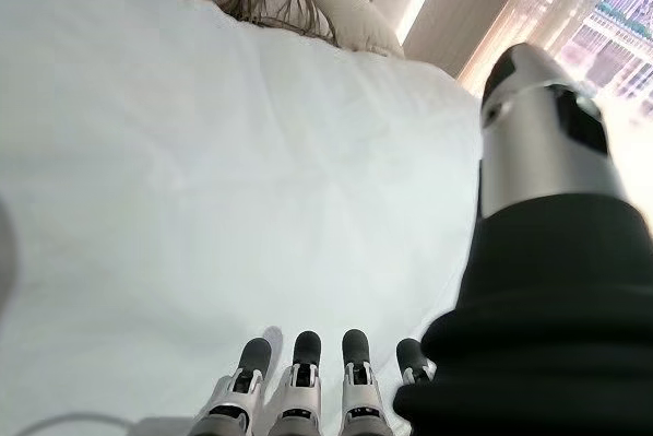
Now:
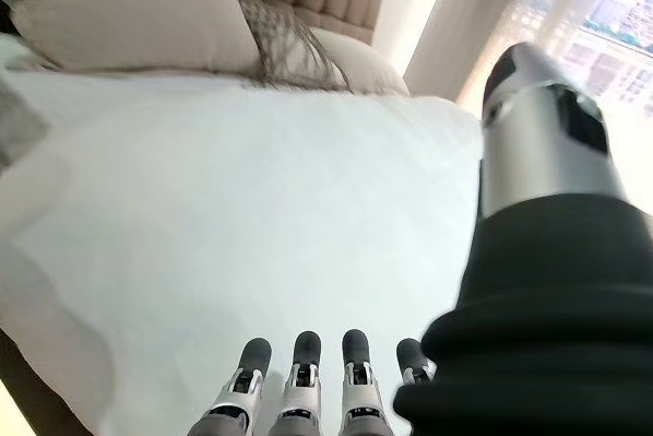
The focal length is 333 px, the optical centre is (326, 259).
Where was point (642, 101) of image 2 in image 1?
[642, 96]
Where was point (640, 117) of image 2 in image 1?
[638, 114]
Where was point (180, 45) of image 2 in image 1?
out of view
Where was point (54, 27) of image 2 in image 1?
out of view
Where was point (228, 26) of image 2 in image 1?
out of view
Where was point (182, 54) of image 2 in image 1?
out of view
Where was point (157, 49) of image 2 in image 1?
out of view
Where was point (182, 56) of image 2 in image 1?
out of view
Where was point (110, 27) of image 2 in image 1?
out of view
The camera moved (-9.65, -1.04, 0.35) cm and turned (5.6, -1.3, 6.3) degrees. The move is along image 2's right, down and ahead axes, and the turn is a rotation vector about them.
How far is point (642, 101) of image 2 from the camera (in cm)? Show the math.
Match in image 1: (642, 96)
Lens distortion: small
With the camera's turn undone = (642, 96) rotated by (-5.6, 1.3, -6.3) degrees = (624, 99)
Disparity in x = 624 - 642 = -18 px
Pixels from centre = 624 - 326 = 298 px
Depth = (focal length * move right - pixels from centre * move ahead) / disparity = (333 * (-9.65) - 298 * 0.35) / (-18) = (-3213.45 - 104.3) / (-18) = -3317.75 / (-18) = 184.3 cm
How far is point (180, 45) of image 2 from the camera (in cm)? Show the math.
Match in image 1: out of view, so can't triangulate
Estimated depth: about 76.3 cm
